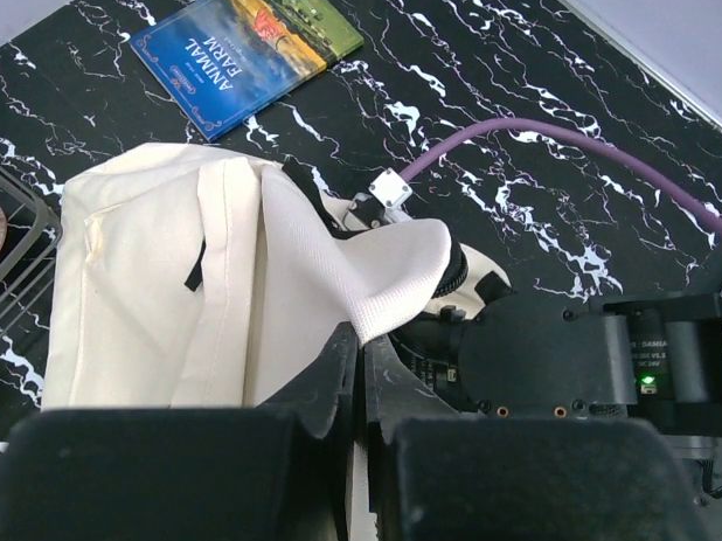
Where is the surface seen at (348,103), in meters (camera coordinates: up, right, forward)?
(0.183, -0.014, 0.500)

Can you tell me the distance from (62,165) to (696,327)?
533 mm

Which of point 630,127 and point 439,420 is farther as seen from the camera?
point 630,127

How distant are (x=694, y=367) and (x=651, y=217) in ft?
1.257

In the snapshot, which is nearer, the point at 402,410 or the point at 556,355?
the point at 402,410

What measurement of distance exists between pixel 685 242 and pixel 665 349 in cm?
39.2

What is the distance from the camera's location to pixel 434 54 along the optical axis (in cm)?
52.4

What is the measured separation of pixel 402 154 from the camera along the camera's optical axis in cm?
48.9

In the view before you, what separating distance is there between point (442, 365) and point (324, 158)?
0.323 metres

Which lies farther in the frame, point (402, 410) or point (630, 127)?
point (630, 127)

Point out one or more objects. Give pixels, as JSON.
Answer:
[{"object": "purple cable", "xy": [580, 139]}]

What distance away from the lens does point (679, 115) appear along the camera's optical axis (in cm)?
52.9

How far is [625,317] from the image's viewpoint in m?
0.185

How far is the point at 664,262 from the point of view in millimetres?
482

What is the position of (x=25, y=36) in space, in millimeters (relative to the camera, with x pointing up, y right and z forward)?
(251, -360, 490)

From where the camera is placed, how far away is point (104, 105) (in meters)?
0.477

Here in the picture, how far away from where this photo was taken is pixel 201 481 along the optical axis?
31mm

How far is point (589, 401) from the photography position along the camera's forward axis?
0.569 ft
